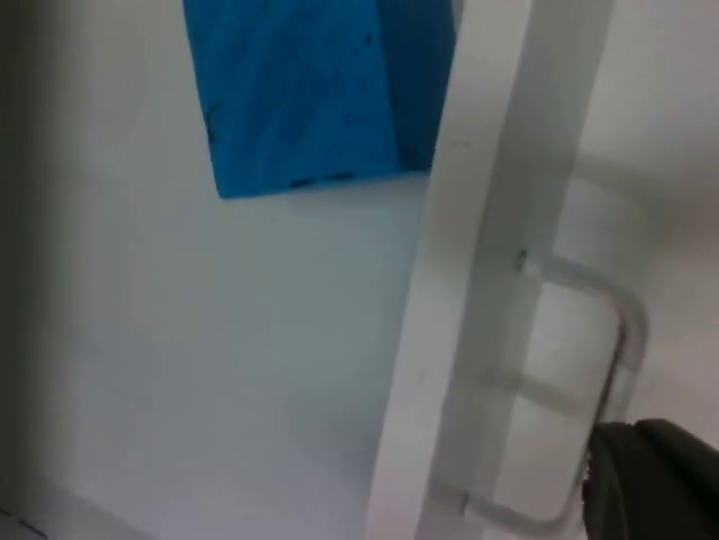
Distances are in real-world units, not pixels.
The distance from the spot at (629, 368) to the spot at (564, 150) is 2.3 inches.
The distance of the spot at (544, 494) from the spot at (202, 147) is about 6.3 inches.
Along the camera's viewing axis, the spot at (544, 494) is 7.7 inches out.
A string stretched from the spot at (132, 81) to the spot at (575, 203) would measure 6.3 inches.
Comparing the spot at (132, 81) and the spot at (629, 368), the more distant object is the spot at (132, 81).
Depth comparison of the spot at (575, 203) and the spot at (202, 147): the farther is the spot at (202, 147).
